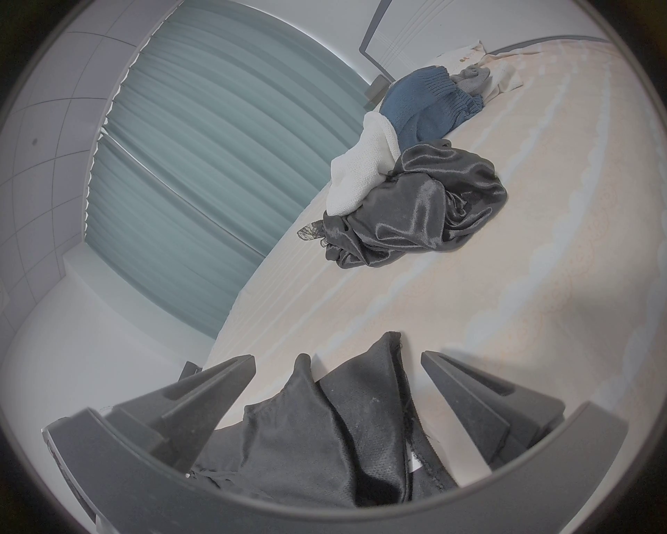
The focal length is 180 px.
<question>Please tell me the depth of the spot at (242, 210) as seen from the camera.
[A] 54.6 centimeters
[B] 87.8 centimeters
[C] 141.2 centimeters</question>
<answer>C</answer>
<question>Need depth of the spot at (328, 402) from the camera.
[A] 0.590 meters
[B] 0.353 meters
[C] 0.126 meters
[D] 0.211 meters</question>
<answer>C</answer>
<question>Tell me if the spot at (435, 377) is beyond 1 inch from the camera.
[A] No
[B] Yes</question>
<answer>B</answer>
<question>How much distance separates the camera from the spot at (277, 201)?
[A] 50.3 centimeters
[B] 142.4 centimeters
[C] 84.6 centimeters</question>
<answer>B</answer>
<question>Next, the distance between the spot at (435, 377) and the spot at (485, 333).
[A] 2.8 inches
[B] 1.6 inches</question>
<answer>B</answer>
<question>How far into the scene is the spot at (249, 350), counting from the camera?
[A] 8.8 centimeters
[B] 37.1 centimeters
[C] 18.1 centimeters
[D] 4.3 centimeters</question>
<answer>B</answer>
